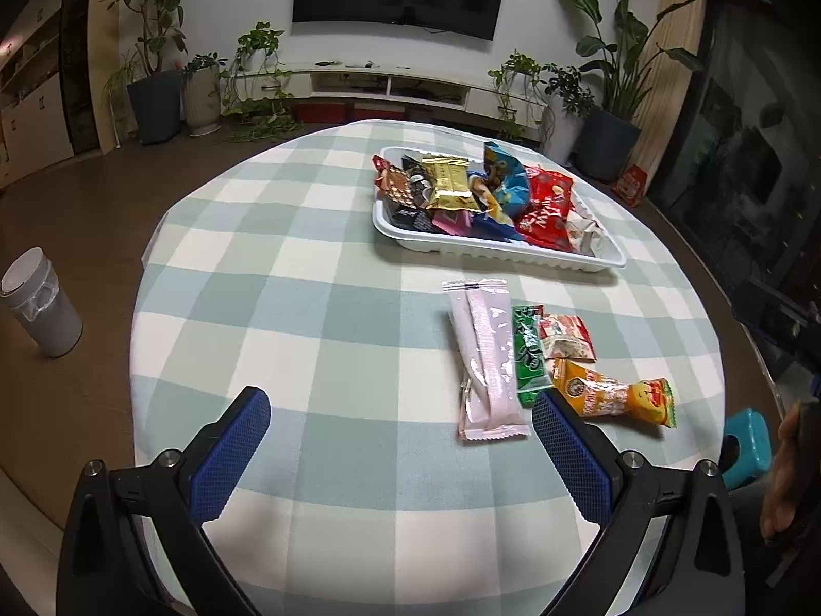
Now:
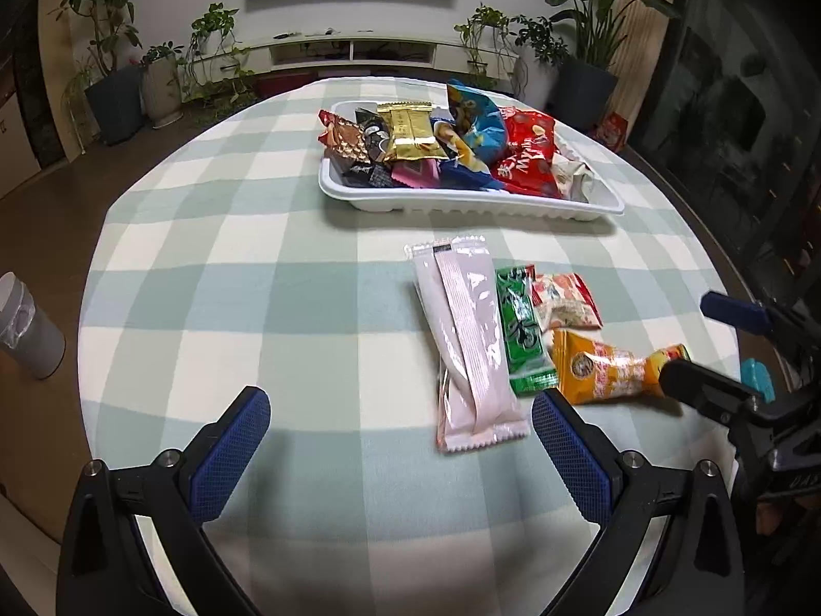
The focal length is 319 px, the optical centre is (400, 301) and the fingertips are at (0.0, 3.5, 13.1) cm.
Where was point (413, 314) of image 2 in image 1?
[445, 337]
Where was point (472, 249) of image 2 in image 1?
[496, 289]
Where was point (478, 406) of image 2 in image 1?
[492, 408]
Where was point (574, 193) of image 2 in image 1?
[584, 247]
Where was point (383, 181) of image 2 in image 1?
[425, 226]
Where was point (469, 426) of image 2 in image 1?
[484, 422]
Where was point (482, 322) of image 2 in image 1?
[499, 345]
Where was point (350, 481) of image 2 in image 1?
[387, 460]
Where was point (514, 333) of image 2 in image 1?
[522, 357]
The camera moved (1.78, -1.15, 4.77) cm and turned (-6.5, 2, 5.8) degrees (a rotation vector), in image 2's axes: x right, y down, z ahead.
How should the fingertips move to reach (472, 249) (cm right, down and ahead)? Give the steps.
Match in image 1: (496, 289)
Lens distortion: small
Corrected for the turn = (496, 289) rotated by (6.5, -2, -5.8) degrees = (482, 244)
Parallax in x = 482 - 472 = 10 px
Pixels from centre = 482 - 400 = 82 px
Depth = (focal length * move right - pixels from centre * move ahead) / parallax = (319 * 1.78 - 82 * 4.77) / 10 = (567.82 - 391.14) / 10 = 176.68 / 10 = 17.7 cm
Right of the camera = (x - centre x) * depth / focal length = (472 - 400) * 17.7 / 319 = 4.0 cm
Down from the camera = (y - centre y) * depth / focal length = (249 - 301) * 17.7 / 319 = -2.9 cm
From the fingertips = (right, down, depth) - fingertips = (4.0, -2.9, 17.7) - (0.0, 3.5, 13.1) = (4.0, -6.4, 4.6) cm
Between the fingers? no
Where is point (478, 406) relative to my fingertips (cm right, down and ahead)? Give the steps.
Match in image 1: (492, 408)
Lens distortion: small
Corrected for the turn = (492, 408) rotated by (6.5, -2, -5.8) degrees = (486, 359)
Parallax in y = 359 - 406 = -47 px
Pixels from centre = 359 - 301 = 58 px
Depth = (focal length * move down - pixels from centre * move ahead) / parallax = (319 * (-1.15) - 58 * 4.77) / (-47) = (-366.85 - 276.66) / (-47) = -643.51 / (-47) = 13.7 cm
Right of the camera: about 3.5 cm
Down from the camera: about 4.8 cm
From the fingertips = (right, down, depth) - fingertips = (3.5, 4.8, 13.7) - (0.0, 3.5, 13.1) = (3.5, 1.3, 0.6) cm
Between the fingers? maybe
